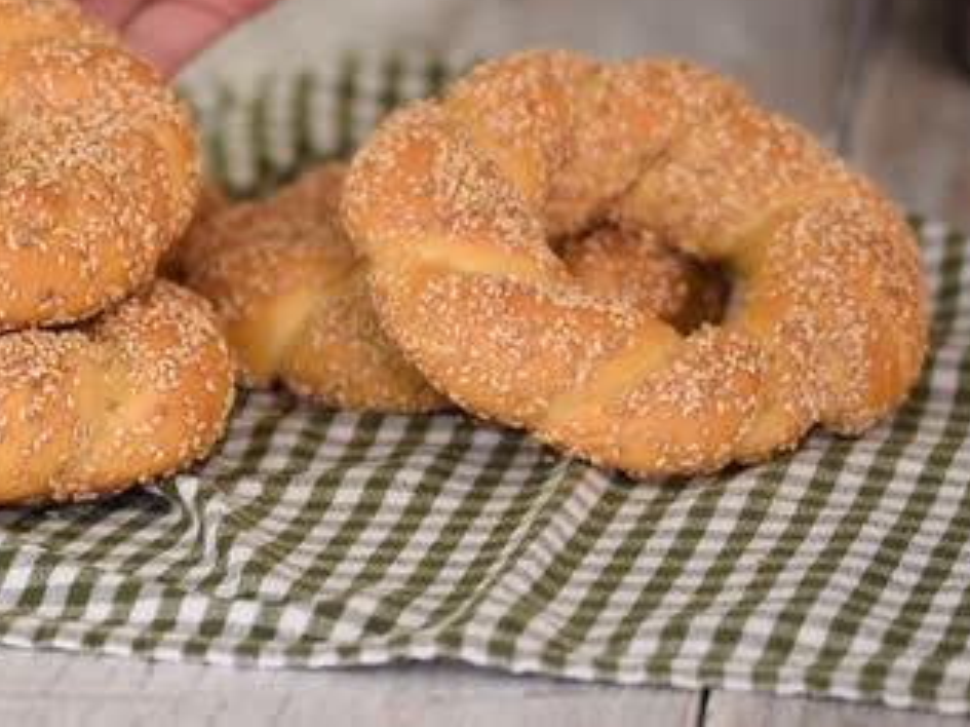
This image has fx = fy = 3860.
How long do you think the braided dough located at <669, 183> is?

4.7 in

